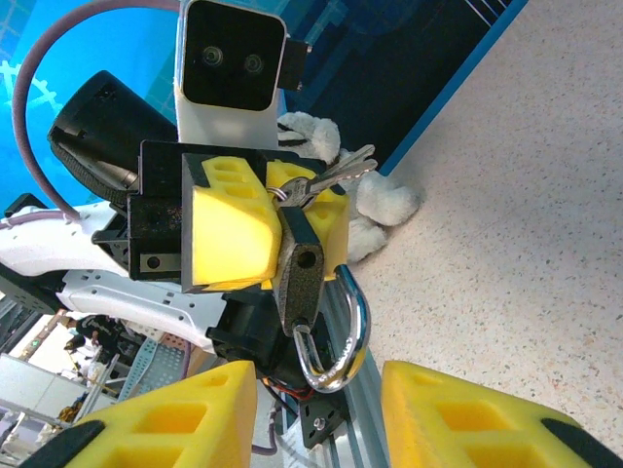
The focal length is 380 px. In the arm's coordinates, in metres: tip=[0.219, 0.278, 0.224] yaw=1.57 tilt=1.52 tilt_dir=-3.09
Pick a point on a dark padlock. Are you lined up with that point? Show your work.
Dark padlock: at (300, 264)
Going straight down, the gripper lands at: (322, 382)
Error right in the picture ≈ 0.009 m, after correcting for the viewing angle (in raw pixels, the point is left of the landing spot)
Error up in the picture ≈ 0.027 m
Picture right, in the arm's axes = (cos(yaw), sin(yaw)) = (cos(1.57), sin(1.57)) = (0.001, 1.000)
Picture up, in the arm's axes = (-sin(yaw), cos(yaw)) = (-1.000, 0.001)
Move = error right · picture right + error up · picture up = 0.009 · (0.001, 1.000) + 0.027 · (-1.000, 0.001) = (-0.027, 0.009) m
Target = tip + move = (0.219, 0.278) + (-0.027, 0.009) = (0.192, 0.287) m
Distance to move = √((-0.027)² + 0.009²) = 0.028 m
Lined up (within 0.02 m)? 0.028 ≥ 0.02, so no
